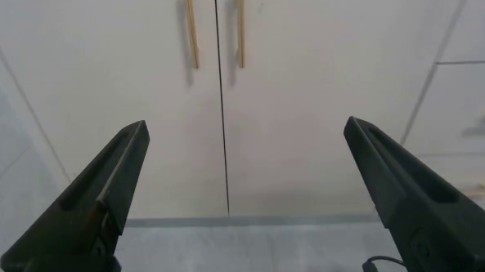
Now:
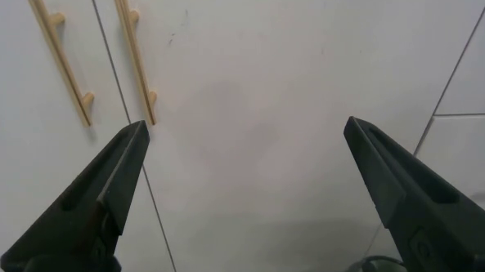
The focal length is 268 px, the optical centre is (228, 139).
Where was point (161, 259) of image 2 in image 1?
[218, 194]
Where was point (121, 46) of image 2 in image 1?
[230, 15]
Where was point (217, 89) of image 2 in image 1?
[285, 45]
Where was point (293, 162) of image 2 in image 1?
[328, 102]
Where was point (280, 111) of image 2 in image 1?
[324, 62]
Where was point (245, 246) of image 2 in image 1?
[285, 181]
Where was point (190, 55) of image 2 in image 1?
[272, 21]
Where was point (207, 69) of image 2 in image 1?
[281, 31]
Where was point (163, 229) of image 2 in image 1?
[226, 164]
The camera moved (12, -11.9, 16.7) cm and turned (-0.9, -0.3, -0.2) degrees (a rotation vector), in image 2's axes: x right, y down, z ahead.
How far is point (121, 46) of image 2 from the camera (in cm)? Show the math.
Match in image 1: (230, 15)
Lens distortion: small
Without the rotation = (230, 15) rotated by (0.9, 0.3, 0.2) degrees = (232, 10)
Disparity in x = 232 - 121 = 111 px
Pixels from centre = 232 - 228 = 4 px
Depth = (focal length · move right - pixels from centre · move ahead) / disparity = (268 · 12 - 4 · 16.7) / 111 = (3216 - 66.8) / 111 = 3149.2 / 111 = 28.4 cm
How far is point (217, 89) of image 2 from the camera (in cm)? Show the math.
Match in image 1: (285, 45)
Lens distortion: small
Without the rotation = (285, 45) rotated by (0.9, 0.3, 0.2) degrees = (287, 40)
Disparity in x = 287 - 217 = 70 px
Pixels from centre = 287 - 228 = 59 px
Depth = (focal length · move right - pixels from centre · move ahead) / disparity = (268 · 12 - 59 · 16.7) / 70 = (3216 - 985.3) / 70 = 2230.7 / 70 = 31.9 cm
